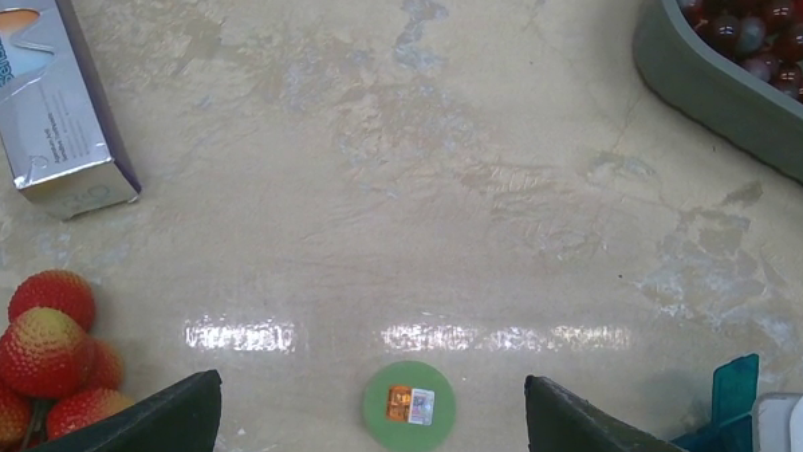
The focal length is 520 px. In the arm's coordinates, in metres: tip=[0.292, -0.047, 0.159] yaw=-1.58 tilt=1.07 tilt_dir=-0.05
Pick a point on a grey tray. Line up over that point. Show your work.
Grey tray: at (768, 124)
Going straight down, the gripper lands at: (365, 403)
Offset right in the image ≈ 0.231 m
Offset up in the image ≈ 0.157 m
Image right, in the arm's axes = (cos(yaw), sin(yaw)) = (cos(-1.58), sin(-1.58)) = (-0.009, -1.000)
Image up, in the arm's axes = (-sin(yaw), cos(yaw)) = (1.000, -0.009)
Move = offset right * image right + offset up * image up = 0.231 * (-0.009, -1.000) + 0.157 * (1.000, -0.009) = (0.155, -0.232) m
Goal = tip + move = (0.292, -0.047) + (0.155, -0.232) = (0.447, -0.279) m
Length of the move = sqrt(0.155^2 + (-0.232)^2) = 0.279 m
Lined up before moving (within 0.02 m)? 0.279 >= 0.02, so no
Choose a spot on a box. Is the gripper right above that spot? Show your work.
Box: at (71, 169)
Going straight down, the gripper lands at: (365, 403)
Offset right in the image ≈ -0.147 m
Offset up in the image ≈ 0.112 m
Image right, in the arm's axes = (cos(yaw), sin(yaw)) = (cos(-1.58), sin(-1.58)) = (-0.009, -1.000)
Image up, in the arm's axes = (-sin(yaw), cos(yaw)) = (1.000, -0.009)
Move = offset right * image right + offset up * image up = -0.147 * (-0.009, -1.000) + 0.112 * (1.000, -0.009) = (0.113, 0.146) m
Goal = tip + move = (0.292, -0.047) + (0.113, 0.146) = (0.405, 0.099) m
Length of the move = sqrt(0.113^2 + 0.146^2) = 0.185 m
Lined up (within 0.02 m)? 0.185 >= 0.02, so no
